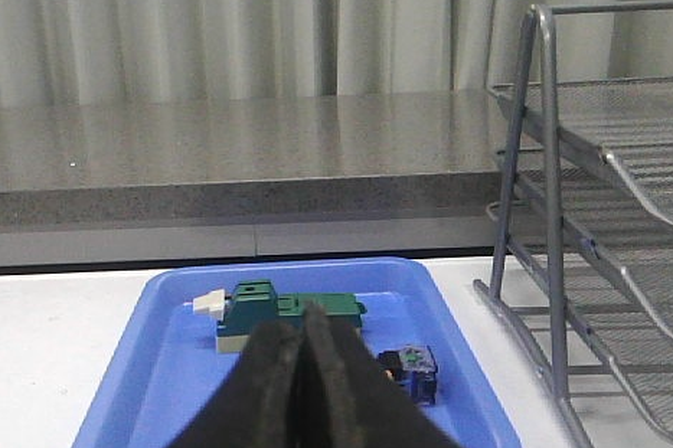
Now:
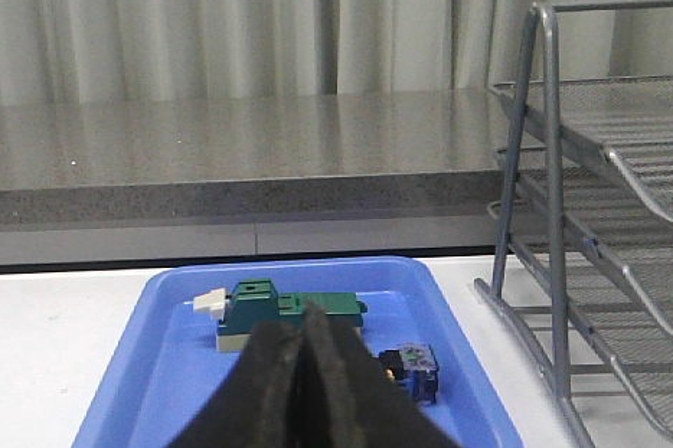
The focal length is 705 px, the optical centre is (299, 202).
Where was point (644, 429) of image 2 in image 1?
[643, 430]
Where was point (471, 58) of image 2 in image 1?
[471, 59]
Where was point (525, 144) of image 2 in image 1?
[523, 146]
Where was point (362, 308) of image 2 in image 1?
[361, 309]
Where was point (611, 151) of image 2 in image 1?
[609, 153]
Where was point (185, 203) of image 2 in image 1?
[184, 205]
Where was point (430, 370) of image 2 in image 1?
[429, 371]
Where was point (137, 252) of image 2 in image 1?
[137, 253]
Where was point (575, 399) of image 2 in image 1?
[573, 400]
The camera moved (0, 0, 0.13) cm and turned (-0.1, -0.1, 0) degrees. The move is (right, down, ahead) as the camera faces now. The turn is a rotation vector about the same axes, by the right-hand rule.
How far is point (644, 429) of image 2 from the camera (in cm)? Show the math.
Same point in image 1: (643, 430)
Lens distortion: small
With the camera's turn undone = (643, 430) rotated by (0.1, 0.1, 0) degrees = (644, 429)
Parallax in x = 644 − 644 = 0 px, too small to triangulate
Estimated depth ≈ 45.8 cm
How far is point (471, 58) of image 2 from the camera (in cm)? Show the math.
Same point in image 1: (471, 59)
Lens distortion: small
With the camera's turn undone = (471, 59) rotated by (0.1, 0.1, 0) degrees = (472, 58)
Parallax in x = 472 − 471 = 1 px, too small to triangulate
Estimated depth ≈ 128.6 cm
